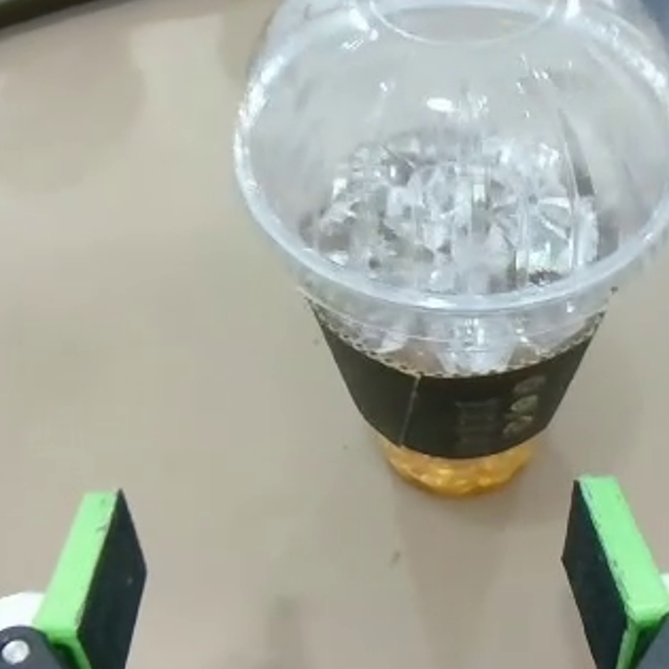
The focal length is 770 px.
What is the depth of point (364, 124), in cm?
12.7
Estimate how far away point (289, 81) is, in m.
0.13
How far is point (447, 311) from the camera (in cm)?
12.6
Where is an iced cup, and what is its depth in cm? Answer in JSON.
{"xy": [461, 153], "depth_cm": 12.0}
